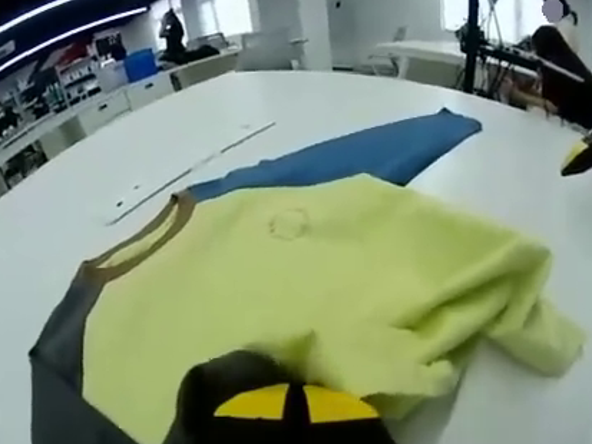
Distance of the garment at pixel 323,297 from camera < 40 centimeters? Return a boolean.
True
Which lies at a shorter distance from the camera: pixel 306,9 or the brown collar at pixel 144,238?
That's the brown collar at pixel 144,238.
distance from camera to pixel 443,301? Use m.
Roughly 0.135 meters.
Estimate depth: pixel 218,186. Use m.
It's 0.306 meters away.
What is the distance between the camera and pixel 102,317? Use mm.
It's about 184 millimeters away.
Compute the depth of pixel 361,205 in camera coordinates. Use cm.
Roughly 24.1 centimeters.
